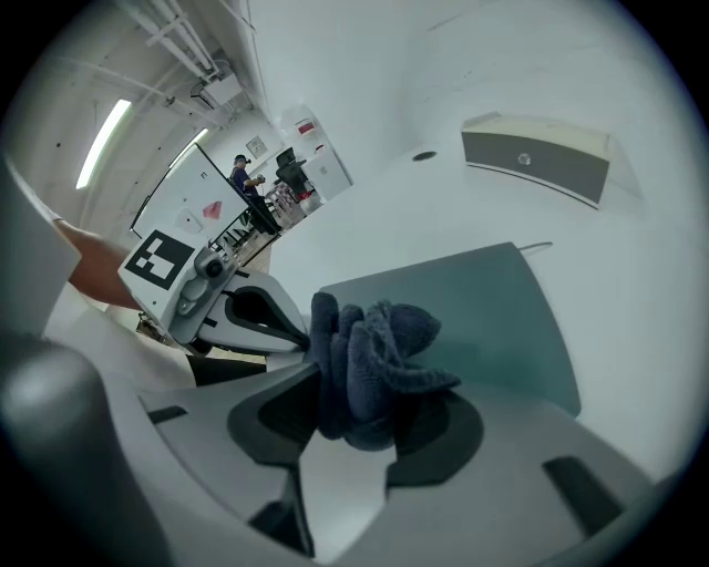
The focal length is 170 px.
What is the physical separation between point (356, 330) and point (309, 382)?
37mm

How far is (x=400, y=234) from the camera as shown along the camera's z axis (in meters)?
0.220

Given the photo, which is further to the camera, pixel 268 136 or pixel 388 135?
pixel 268 136

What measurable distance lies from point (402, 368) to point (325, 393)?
0.046 m

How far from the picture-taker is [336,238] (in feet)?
0.974

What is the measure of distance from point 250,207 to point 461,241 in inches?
76.15

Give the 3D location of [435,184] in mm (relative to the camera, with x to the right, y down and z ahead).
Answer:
(146, -171, 258)

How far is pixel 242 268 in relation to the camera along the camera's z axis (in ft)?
0.585

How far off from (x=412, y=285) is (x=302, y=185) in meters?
2.422

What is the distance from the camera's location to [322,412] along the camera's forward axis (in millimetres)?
81

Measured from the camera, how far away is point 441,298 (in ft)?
0.418

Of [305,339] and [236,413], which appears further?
[305,339]

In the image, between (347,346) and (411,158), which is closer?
(347,346)

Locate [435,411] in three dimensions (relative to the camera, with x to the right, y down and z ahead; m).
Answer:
(0.036, 0.058, 0.058)

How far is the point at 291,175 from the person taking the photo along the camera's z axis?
1913 mm

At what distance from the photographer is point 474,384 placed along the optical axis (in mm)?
81

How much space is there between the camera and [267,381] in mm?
65
